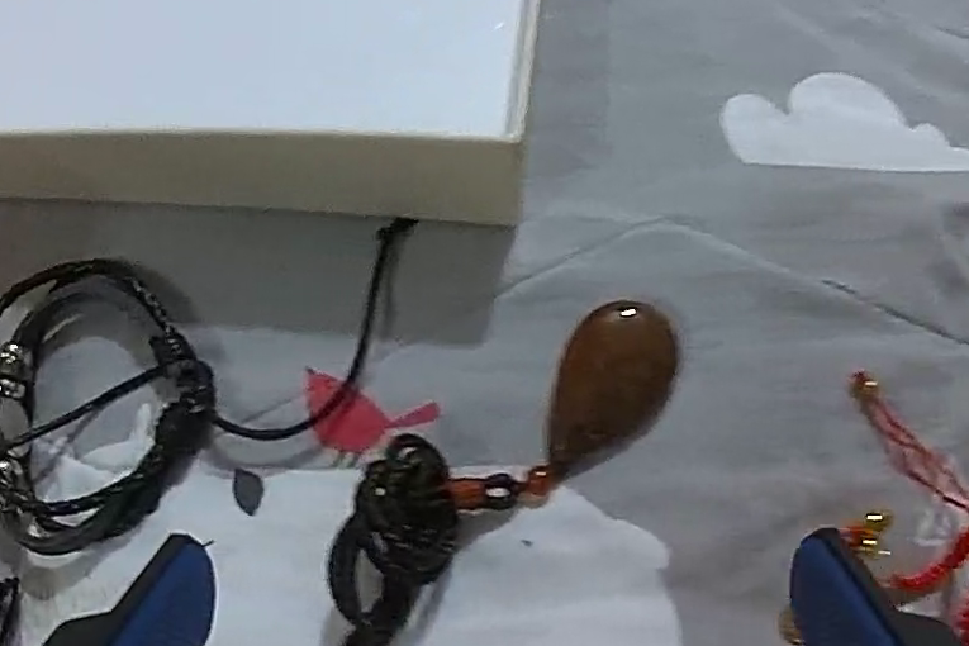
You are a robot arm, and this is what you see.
Report the vector from the camera to the brown teardrop pendant as three numbers in centimetres, with axes x right, y up, z backward. 2.4, -1.6, -16.4
